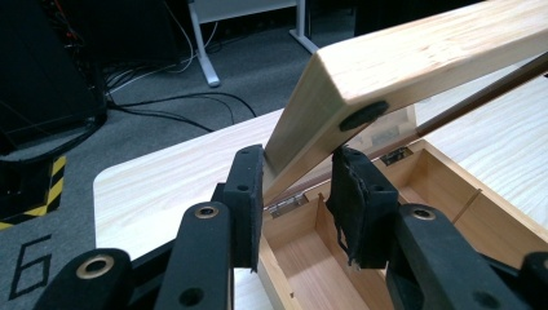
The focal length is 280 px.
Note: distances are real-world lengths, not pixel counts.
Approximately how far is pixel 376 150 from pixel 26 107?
1.601 meters

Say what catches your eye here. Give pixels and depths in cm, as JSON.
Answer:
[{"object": "open box", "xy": [453, 194], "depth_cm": 29.6}, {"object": "lid", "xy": [400, 58], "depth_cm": 6.2}]

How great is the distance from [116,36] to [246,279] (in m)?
1.938

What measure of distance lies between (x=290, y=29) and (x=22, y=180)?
2026 millimetres

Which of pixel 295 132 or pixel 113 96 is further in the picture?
pixel 113 96

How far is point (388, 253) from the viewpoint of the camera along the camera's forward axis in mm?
78

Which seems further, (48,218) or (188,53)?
(188,53)

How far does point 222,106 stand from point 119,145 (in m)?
0.568

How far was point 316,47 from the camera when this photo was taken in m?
2.007

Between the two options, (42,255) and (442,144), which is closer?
(442,144)

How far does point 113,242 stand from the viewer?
332 mm

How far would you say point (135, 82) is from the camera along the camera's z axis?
71.59 inches

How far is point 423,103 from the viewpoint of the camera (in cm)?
49.2

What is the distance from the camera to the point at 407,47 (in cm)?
6.4

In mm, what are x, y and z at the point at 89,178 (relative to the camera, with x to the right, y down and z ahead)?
(-818, 105, 1237)

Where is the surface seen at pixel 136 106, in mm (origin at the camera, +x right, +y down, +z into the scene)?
(-799, -282, 1619)

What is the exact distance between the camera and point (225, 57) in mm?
2016

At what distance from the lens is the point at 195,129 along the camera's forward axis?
145.1cm
